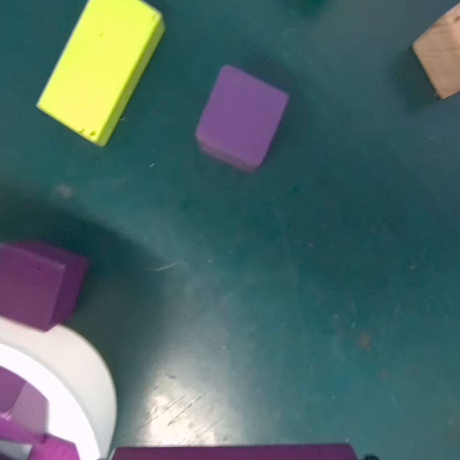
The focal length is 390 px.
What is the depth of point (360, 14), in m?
0.18
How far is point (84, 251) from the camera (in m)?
0.19
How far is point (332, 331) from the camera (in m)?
0.20
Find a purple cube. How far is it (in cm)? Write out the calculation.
Location: (244, 111)
Edge pixels: (206, 104), (275, 133)
Apparent size = √((275 - 206)² + (133 - 104)²) = 75 px
True size ≈ 3.0 cm
Depth = focal length · true size / apparent size = 390 · 3.0 / 75 = 15.6 cm
